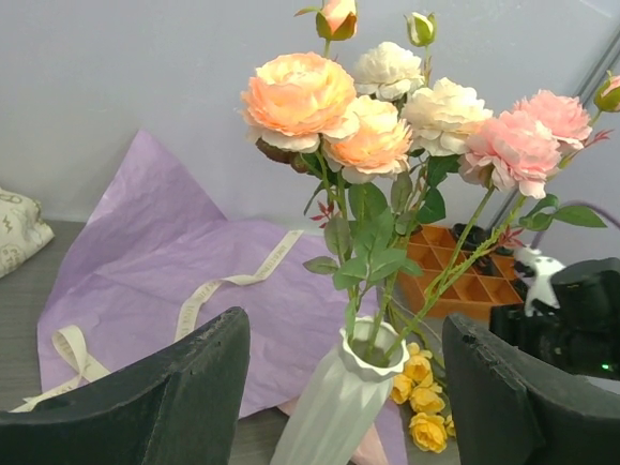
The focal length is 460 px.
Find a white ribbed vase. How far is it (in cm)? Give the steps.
Pixel: (336, 411)
Edges: (302, 393), (367, 430)
Size in the image = sqrt((367 - 302)**2 + (430 - 393)**2) = 75 px
True size ~ 7.5 cm
Distance from the camera = focal length * true size / size in the image = 460 * 7.5 / 75 = 46.0 cm
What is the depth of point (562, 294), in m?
0.453
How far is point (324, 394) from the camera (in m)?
0.448
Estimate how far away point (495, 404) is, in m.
0.093
